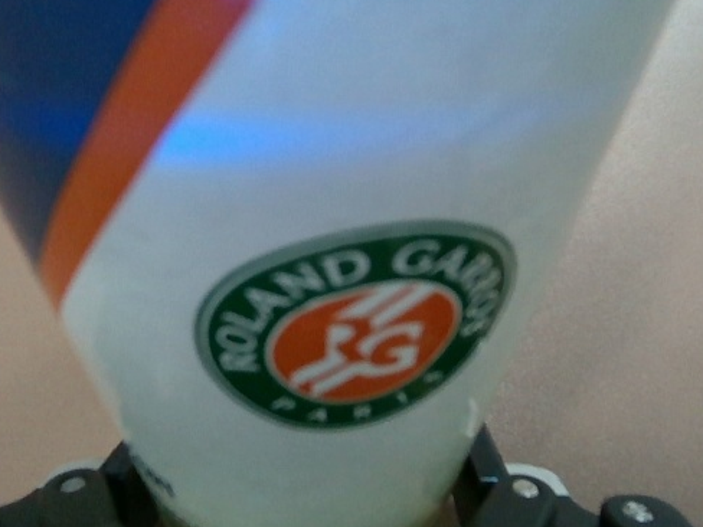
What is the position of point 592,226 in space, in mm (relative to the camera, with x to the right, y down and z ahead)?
(100, -15, 231)

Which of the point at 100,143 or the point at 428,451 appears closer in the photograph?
the point at 100,143

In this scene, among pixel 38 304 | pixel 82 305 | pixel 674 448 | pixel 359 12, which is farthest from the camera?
pixel 38 304

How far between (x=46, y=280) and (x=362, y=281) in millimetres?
43

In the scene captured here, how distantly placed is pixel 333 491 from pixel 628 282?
0.165m

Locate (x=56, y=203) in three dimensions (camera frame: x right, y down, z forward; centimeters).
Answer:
(-3.3, -0.7, 6.2)

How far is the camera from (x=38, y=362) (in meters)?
0.180

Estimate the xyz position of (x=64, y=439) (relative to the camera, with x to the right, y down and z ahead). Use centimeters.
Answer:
(-8.3, 5.1, 16.3)

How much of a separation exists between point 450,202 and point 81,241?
42 millimetres

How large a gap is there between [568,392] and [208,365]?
0.143 meters

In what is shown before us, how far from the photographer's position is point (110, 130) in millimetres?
53

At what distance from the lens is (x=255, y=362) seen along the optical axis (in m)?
0.069

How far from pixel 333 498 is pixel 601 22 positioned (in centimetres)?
9.7

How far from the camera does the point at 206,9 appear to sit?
0.048m

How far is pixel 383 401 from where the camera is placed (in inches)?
3.09

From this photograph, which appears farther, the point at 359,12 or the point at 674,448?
the point at 674,448

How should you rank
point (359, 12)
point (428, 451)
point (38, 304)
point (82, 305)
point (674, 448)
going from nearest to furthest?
1. point (359, 12)
2. point (82, 305)
3. point (428, 451)
4. point (674, 448)
5. point (38, 304)

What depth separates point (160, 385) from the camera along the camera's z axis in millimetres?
74

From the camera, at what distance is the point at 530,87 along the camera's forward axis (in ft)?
0.229

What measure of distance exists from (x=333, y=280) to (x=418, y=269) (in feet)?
0.034

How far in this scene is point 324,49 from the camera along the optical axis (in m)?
0.051

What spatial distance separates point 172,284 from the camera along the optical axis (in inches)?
2.44

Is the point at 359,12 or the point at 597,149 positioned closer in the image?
the point at 359,12
